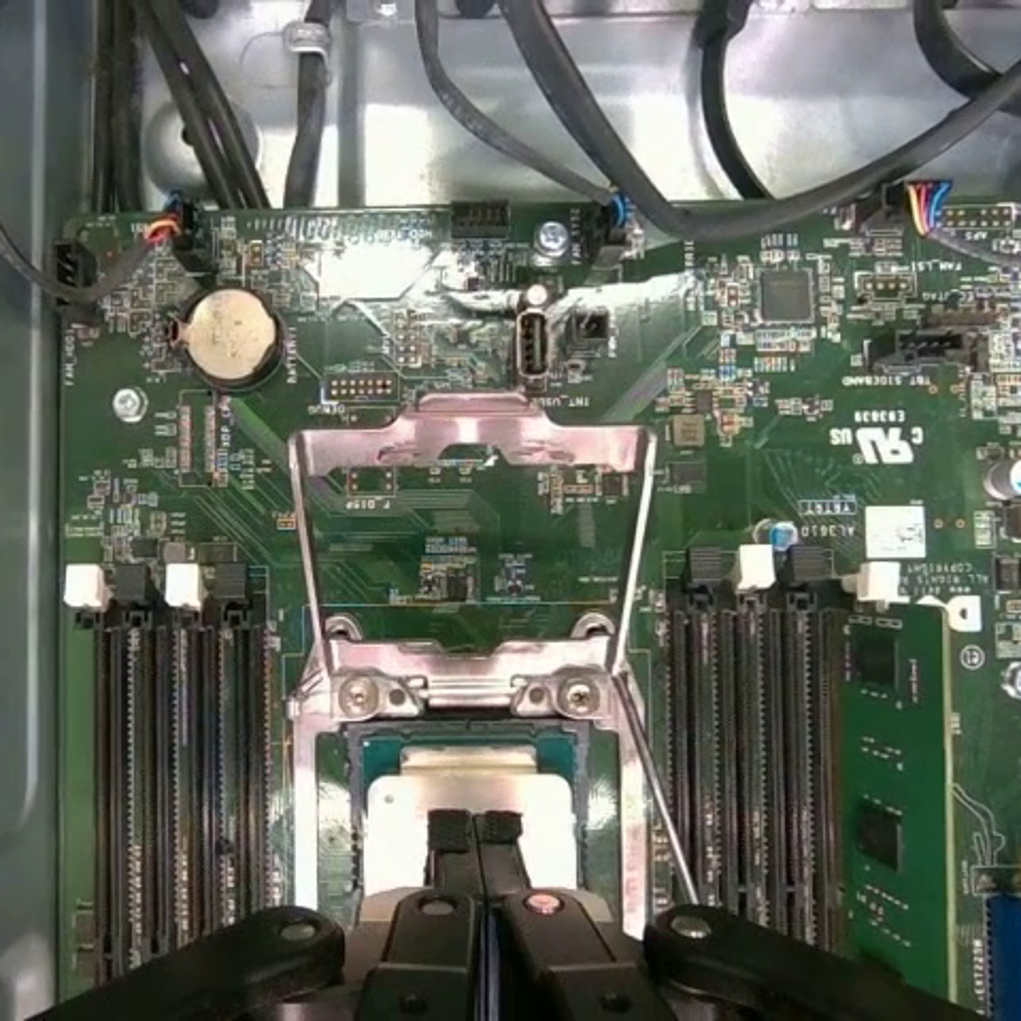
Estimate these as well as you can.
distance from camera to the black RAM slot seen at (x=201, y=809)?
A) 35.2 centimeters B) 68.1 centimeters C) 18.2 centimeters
C)
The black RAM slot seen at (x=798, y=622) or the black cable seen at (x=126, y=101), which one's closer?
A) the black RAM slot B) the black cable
A)
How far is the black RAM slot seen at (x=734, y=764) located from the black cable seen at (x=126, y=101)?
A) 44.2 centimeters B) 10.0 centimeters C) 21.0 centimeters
C)
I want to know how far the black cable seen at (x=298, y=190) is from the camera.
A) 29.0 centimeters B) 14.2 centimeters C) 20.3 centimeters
C)
